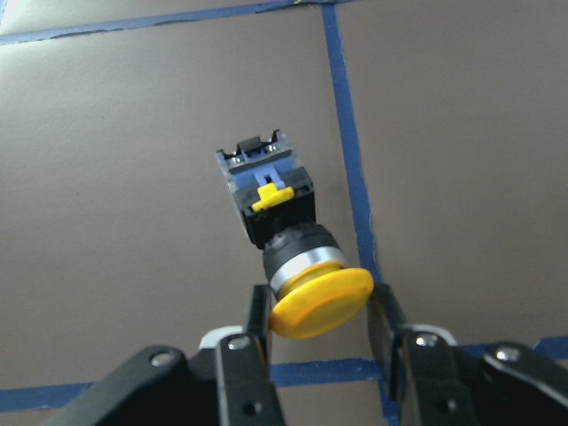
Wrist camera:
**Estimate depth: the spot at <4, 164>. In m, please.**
The spot at <4, 164> sits about 0.246 meters away.

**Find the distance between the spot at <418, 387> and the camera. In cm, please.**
Approximately 8.6 centimeters.

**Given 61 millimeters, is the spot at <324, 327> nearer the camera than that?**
No.

